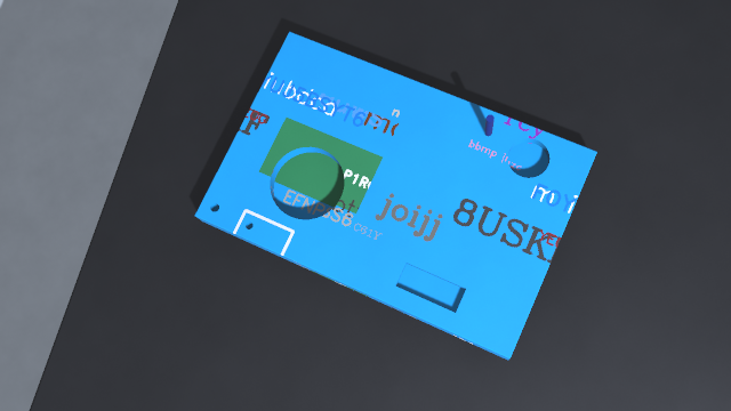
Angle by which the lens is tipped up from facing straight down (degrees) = 15 degrees
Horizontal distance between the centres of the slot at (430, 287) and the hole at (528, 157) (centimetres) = 8.6 cm
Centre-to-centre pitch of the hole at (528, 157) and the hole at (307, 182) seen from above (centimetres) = 11.8 cm
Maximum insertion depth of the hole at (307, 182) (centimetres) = 0.9 cm
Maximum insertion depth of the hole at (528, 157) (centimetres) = 0.7 cm
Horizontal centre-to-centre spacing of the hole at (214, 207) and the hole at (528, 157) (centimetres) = 16.9 cm
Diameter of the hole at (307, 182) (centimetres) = 4.1 cm
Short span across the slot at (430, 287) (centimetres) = 1.3 cm
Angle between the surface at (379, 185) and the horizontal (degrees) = 0 degrees
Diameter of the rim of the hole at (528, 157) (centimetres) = 2.2 cm
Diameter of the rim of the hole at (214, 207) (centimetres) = 0.5 cm
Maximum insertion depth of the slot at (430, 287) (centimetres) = 0.4 cm
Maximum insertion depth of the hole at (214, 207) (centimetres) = 0.6 cm
